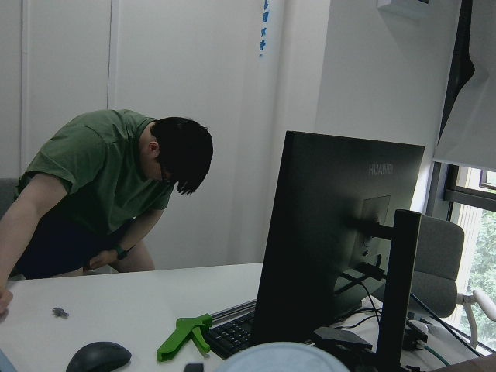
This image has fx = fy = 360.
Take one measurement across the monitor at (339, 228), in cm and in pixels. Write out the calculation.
Real span ≈ 31.5 cm
Edge pixels: (322, 325), (355, 138)
Apparent span = √((355 - 322)² + (325 - 138)²) = 190 px
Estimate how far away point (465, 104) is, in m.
2.06
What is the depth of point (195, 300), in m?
0.91
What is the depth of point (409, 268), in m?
0.59
